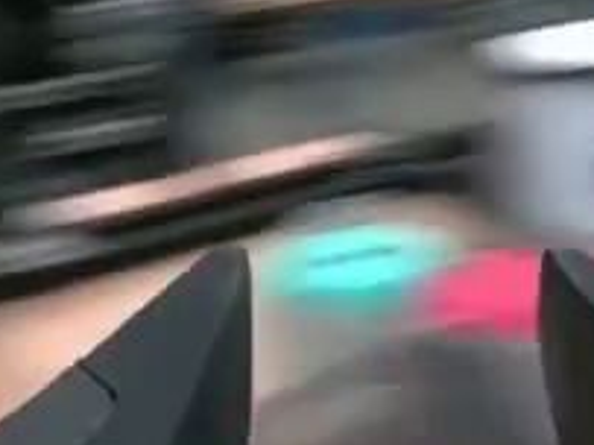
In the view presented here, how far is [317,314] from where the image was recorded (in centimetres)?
46.9

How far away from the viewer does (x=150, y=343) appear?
81 millimetres

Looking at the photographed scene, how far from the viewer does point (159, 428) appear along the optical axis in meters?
0.067

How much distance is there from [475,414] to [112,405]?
392 mm

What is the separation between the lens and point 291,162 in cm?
88.3

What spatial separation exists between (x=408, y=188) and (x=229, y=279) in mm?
725

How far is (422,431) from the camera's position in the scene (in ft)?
1.473

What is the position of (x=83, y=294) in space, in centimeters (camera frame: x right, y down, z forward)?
(-15.7, 5.1, 71.1)

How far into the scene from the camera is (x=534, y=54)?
7.127ft

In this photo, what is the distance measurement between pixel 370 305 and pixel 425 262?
0.144 feet

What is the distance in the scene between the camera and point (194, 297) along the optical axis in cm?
9.2

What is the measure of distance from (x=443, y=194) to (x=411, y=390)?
0.363 metres

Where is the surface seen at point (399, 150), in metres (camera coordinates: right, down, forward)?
(0.091, -0.065, 0.840)

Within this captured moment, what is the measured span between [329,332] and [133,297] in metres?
0.265

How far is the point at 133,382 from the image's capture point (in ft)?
0.243

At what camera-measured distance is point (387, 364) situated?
435 millimetres

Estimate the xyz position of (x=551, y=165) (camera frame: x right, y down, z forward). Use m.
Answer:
(0.597, -0.136, 2.212)
